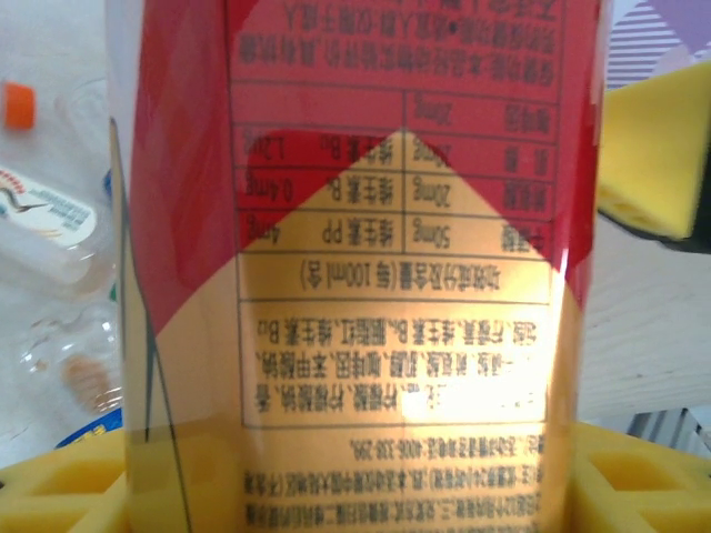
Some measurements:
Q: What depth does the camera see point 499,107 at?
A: 54 millimetres.
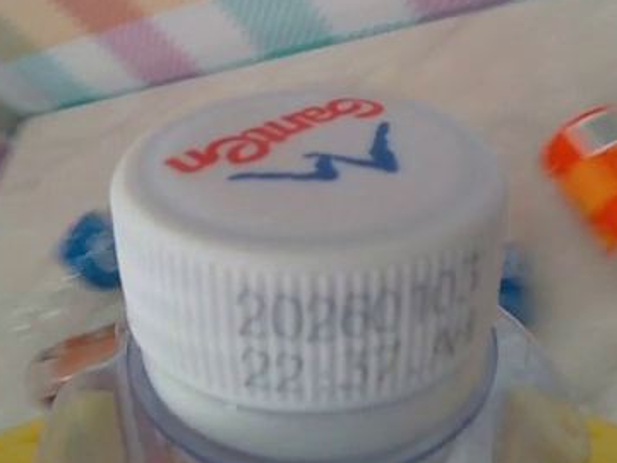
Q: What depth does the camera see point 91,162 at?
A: 748 millimetres.
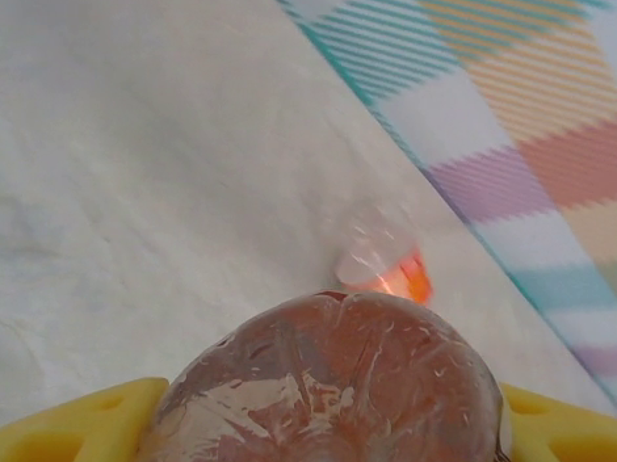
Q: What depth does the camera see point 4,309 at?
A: 230 millimetres.
